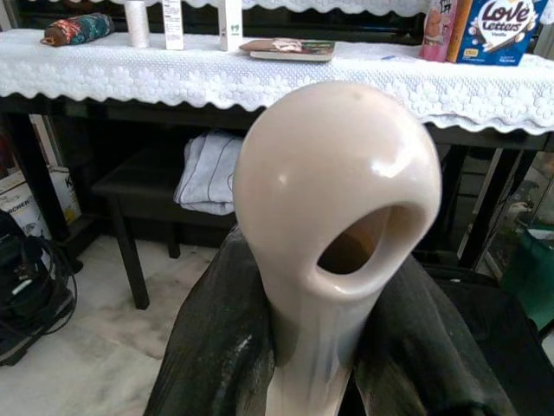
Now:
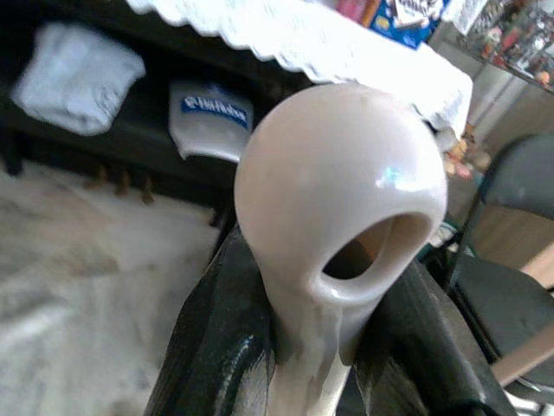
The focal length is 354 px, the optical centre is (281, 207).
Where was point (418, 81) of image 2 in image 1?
[527, 96]
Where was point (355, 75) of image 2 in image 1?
[451, 109]
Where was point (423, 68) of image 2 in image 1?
[530, 82]
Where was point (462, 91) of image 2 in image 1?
out of view
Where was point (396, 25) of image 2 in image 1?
[486, 50]
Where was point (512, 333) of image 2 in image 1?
out of view
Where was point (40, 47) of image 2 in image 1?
[187, 156]
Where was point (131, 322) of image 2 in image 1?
hidden
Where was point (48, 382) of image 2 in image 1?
out of view
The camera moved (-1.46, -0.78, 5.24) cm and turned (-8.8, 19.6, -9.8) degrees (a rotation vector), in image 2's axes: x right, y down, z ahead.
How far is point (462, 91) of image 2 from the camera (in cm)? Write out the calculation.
Match in image 1: out of view, so can't triangulate
Depth ≈ 76.0 cm
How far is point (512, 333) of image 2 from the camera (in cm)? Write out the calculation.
Match in image 1: out of view, so can't triangulate
Depth ≈ 77.5 cm
